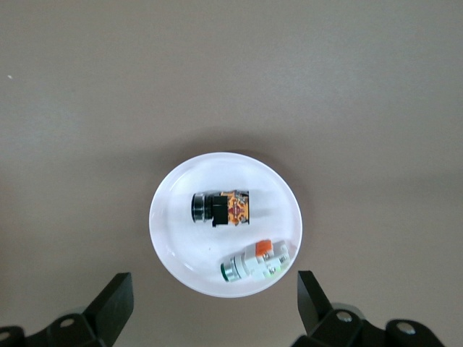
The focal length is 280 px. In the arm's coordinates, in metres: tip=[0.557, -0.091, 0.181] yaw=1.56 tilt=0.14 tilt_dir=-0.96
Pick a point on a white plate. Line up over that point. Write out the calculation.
White plate: at (192, 249)
Spot straight below the gripper: (238, 199)
Offset right in the image ~ -0.063 m
Offset up in the image ~ -0.076 m
Image right, in the arm's axes = (cos(yaw), sin(yaw)) = (cos(1.56), sin(1.56)) = (0.011, 1.000)
Image up, in the arm's axes = (-sin(yaw), cos(yaw)) = (-1.000, 0.011)
Move = offset right * image right + offset up * image up = -0.063 * (0.011, 1.000) + (-0.076) * (-1.000, 0.011) = (0.075, -0.064) m
New position = tip + move = (0.557, -0.091) + (0.075, -0.064) = (0.632, -0.155) m
Distance to move = sqrt(0.075**2 + (-0.064)**2) = 0.099 m
Lined up already (within 0.02 m)? 0.099 >= 0.02, so no
